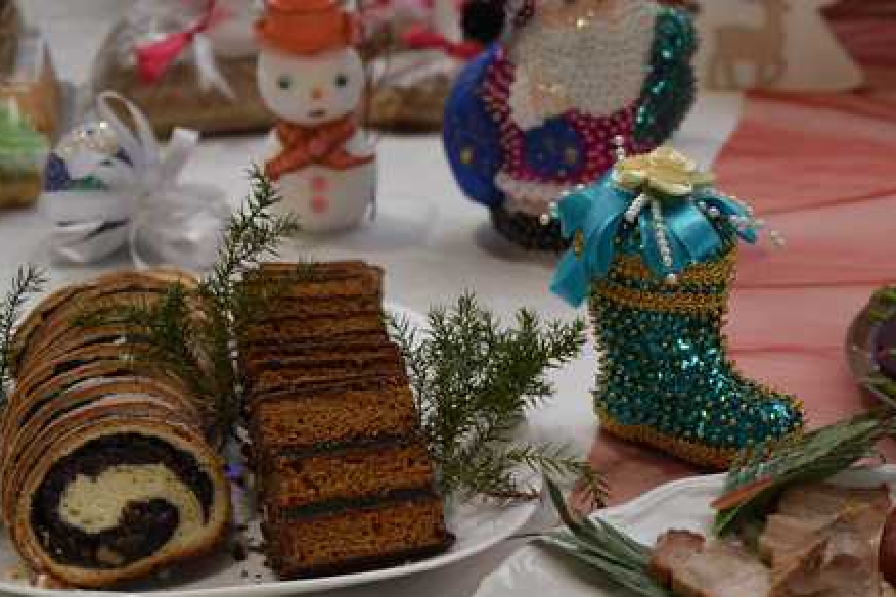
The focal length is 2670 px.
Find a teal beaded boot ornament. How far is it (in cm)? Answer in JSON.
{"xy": [665, 311], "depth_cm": 140.5}
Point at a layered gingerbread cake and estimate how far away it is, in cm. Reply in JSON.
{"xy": [336, 426], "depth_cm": 128.6}
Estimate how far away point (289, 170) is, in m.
1.848
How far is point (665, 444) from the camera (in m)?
1.443
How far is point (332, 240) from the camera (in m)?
1.889
